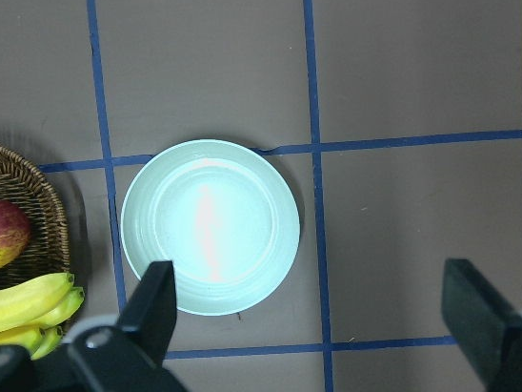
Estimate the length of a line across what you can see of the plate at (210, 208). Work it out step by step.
Physical span ≈ 19.8 cm
Opposite edges: (139, 172), (282, 279)
Span in the image = √((282 - 139)² + (279 - 172)²) = 179 px
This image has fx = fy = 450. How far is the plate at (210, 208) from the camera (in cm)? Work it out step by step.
Distance = focal length · physical span / span in the image = 450 · 19.8 / 179 = 49.8 cm
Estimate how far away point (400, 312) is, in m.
0.519
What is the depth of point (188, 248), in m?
0.512
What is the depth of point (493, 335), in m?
0.110
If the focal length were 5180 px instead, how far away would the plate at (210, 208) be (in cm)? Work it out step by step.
Distance = focal length · physical span / span in the image = 5180 · 19.8 / 179 = 573.0 cm
